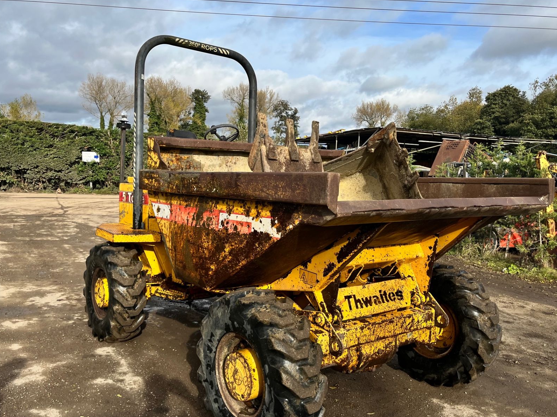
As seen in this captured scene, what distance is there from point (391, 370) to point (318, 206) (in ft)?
7.75

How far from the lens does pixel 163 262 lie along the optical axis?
4.04m

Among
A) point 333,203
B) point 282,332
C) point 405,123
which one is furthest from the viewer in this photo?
point 405,123

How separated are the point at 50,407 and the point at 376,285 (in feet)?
7.51

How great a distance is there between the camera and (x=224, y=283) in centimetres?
297

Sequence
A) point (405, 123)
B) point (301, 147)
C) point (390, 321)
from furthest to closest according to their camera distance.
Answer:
point (405, 123) > point (301, 147) > point (390, 321)

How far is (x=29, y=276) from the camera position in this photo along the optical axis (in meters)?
6.67

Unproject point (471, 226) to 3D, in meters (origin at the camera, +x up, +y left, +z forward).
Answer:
(-0.12, -1.26, 3.08)

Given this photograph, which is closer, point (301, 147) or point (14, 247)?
point (301, 147)

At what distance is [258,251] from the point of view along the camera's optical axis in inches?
97.9

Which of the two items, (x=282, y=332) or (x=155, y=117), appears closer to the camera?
(x=282, y=332)

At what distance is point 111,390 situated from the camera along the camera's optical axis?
11.1 ft

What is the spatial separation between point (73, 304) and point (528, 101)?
3880 cm

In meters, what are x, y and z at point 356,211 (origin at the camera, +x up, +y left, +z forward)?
(-0.01, -0.33, 2.02)

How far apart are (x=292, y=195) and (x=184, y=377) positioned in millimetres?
2171

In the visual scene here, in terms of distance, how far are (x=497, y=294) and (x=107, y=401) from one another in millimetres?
5331

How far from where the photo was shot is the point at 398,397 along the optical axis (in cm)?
338

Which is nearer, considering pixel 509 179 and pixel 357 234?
pixel 357 234

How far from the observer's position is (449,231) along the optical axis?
10.3 ft

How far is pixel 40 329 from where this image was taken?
454 cm

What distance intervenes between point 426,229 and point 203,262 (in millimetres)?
1376

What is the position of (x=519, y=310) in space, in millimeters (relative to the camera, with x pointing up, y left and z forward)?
(-1255, -2948, 5752)

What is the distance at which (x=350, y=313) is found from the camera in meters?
2.93
